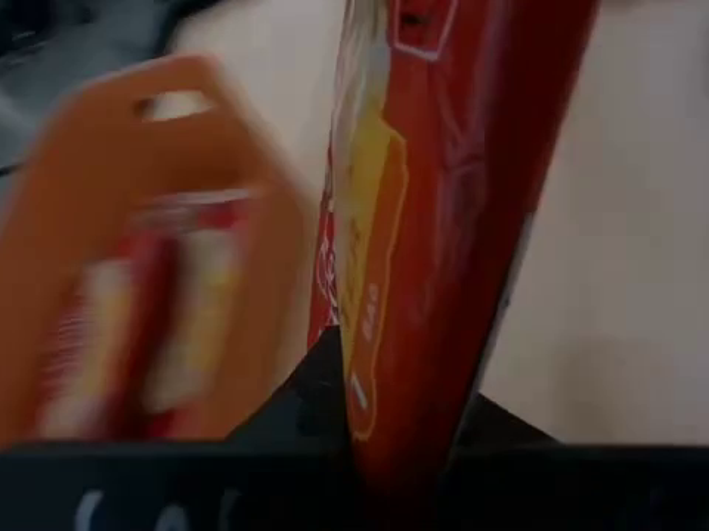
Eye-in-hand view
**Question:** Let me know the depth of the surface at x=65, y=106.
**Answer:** roughly 31.3 cm

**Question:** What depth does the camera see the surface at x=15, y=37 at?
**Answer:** roughly 323.0 cm

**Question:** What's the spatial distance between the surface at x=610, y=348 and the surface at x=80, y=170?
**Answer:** roughly 34.8 cm

